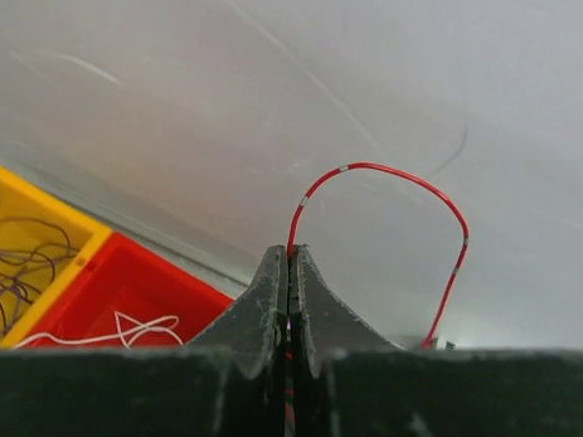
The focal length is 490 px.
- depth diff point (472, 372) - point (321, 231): -380 millimeters
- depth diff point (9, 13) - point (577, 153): 75 millimeters
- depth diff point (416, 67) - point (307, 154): -86 millimeters
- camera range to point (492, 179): 302 millimeters
